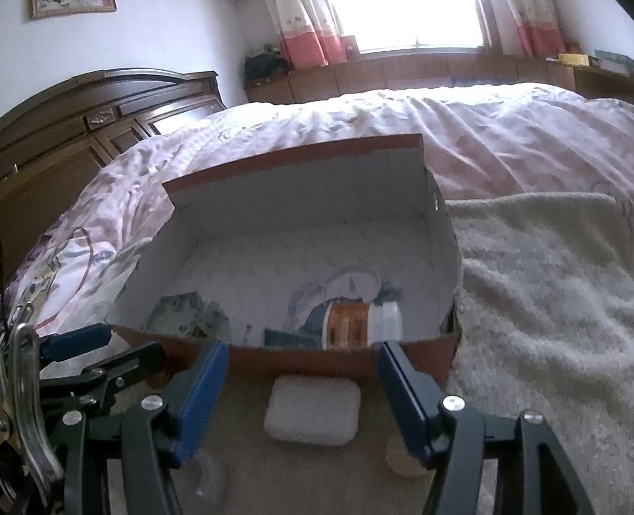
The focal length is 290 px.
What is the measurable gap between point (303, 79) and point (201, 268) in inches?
90.30

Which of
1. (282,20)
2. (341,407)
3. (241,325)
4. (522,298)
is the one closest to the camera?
(341,407)

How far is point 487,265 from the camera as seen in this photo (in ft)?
0.69

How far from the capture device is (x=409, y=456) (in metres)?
0.12

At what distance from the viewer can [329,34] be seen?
6.580 feet

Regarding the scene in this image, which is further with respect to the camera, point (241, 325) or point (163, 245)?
point (163, 245)

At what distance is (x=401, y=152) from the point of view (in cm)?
22.4

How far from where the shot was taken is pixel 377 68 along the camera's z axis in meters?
1.89

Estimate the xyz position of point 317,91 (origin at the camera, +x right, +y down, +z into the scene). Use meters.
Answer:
(0.024, -1.357, 2.100)

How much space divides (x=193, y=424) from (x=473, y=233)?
25.6 cm

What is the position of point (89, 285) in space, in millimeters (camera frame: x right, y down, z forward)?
(-392, 45, 390)

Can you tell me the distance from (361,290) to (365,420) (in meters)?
0.09

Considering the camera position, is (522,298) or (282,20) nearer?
(522,298)

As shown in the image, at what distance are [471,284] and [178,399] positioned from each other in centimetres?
20.6

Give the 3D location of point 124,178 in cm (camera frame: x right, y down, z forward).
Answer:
(-47.8, -20.4, 59.4)

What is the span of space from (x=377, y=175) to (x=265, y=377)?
18.9cm

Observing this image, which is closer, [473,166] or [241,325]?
[241,325]

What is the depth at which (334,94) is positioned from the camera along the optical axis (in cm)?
208.6

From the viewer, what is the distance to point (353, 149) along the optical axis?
0.767 ft

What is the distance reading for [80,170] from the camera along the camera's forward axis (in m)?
0.79

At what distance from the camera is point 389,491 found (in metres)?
0.12

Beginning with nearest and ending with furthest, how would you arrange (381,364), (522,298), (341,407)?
(381,364) < (341,407) < (522,298)

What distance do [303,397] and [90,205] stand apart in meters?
0.67
